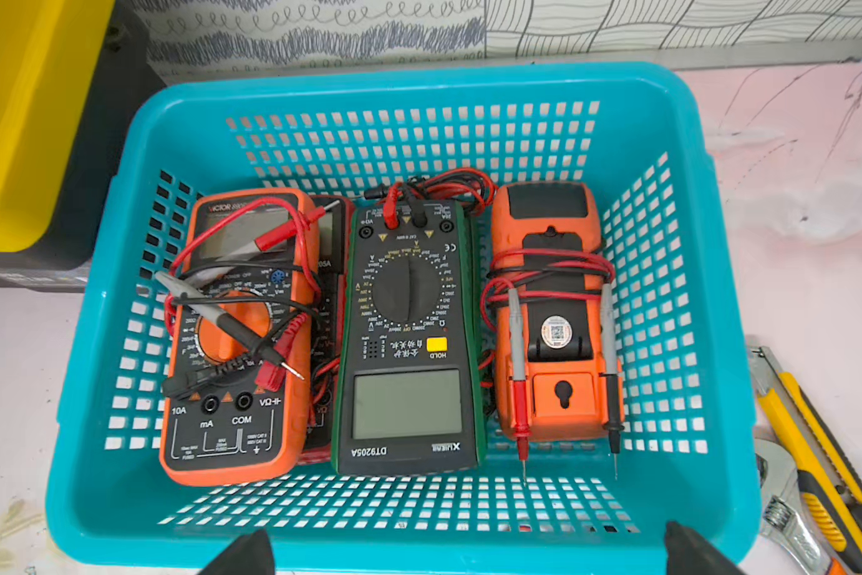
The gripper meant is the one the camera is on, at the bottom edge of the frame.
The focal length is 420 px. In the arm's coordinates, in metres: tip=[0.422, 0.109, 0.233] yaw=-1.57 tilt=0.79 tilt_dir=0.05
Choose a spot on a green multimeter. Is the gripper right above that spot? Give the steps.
Green multimeter: pixel (409, 394)
Going straight down, the gripper lands at: (474, 503)
Offset right in the image ≈ -0.037 m
Offset up in the image ≈ 0.054 m
Image right, in the arm's axes = (cos(yaw), sin(yaw)) = (cos(-1.57), sin(-1.57)) = (0.001, -1.000)
Image up, in the arm's axes = (-sin(yaw), cos(yaw)) = (1.000, 0.001)
Move = offset right × image right + offset up × image up = -0.037 × (0.001, -1.000) + 0.054 × (1.000, 0.001) = (0.054, 0.037) m
Goal = tip + move = (0.422, 0.109) + (0.054, 0.037) = (0.476, 0.146) m
Distance to move = √(0.054² + 0.037²) = 0.065 m
Lined up (within 0.02 m)? 0.065 ≥ 0.02, so no
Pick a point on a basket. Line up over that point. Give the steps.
Basket: pixel (600, 124)
Going straight down, the gripper lands at: (474, 503)
Offset right in the image ≈ 0.085 m
Offset up in the image ≈ 0.220 m
Image right, in the arm's axes = (cos(yaw), sin(yaw)) = (cos(-1.57), sin(-1.57)) = (0.001, -1.000)
Image up, in the arm's axes = (-sin(yaw), cos(yaw)) = (1.000, 0.001)
Move = offset right × image right + offset up × image up = 0.085 × (0.001, -1.000) + 0.220 × (1.000, 0.001) = (0.220, -0.085) m
Goal = tip + move = (0.422, 0.109) + (0.220, -0.085) = (0.642, 0.024) m
Distance to move = √(0.220² + (-0.085)²) = 0.236 m
Lined up before moving (within 0.02 m)? 0.236 ≥ 0.02, so no
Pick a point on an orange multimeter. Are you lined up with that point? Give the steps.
Orange multimeter: pixel (234, 426)
Going straight down, the gripper lands at: (474, 503)
Offset right in the image ≈ -0.131 m
Offset up in the image ≈ 0.036 m
Image right, in the arm's axes = (cos(yaw), sin(yaw)) = (cos(-1.57), sin(-1.57)) = (0.001, -1.000)
Image up, in the arm's axes = (-sin(yaw), cos(yaw)) = (1.000, 0.001)
Move = offset right × image right + offset up × image up = -0.131 × (0.001, -1.000) + 0.036 × (1.000, 0.001) = (0.036, 0.131) m
Goal = tip + move = (0.422, 0.109) + (0.036, 0.131) = (0.458, 0.240) m
Distance to move = √(0.036² + 0.131²) = 0.136 m
Lined up (within 0.02 m)? 0.136 ≥ 0.02, so no
